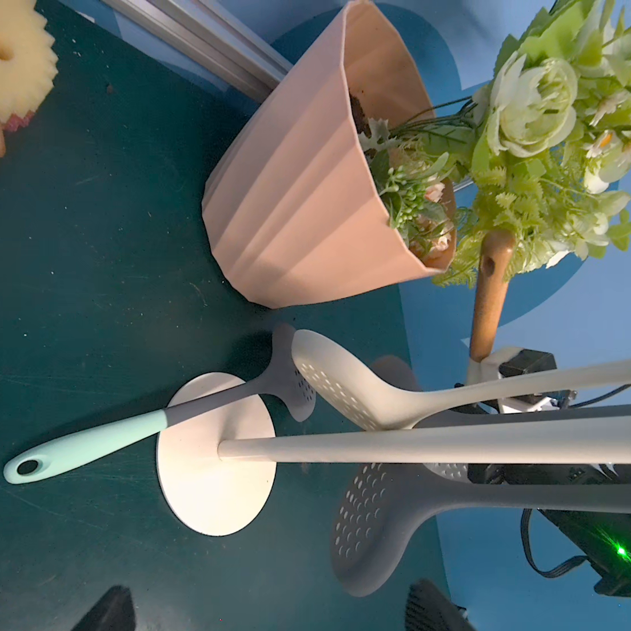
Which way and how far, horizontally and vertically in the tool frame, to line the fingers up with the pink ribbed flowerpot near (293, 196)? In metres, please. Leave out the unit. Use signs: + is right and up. [0.017, 0.069]
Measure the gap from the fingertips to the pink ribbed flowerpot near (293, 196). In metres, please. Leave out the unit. 0.253
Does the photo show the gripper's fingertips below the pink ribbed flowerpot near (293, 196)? yes
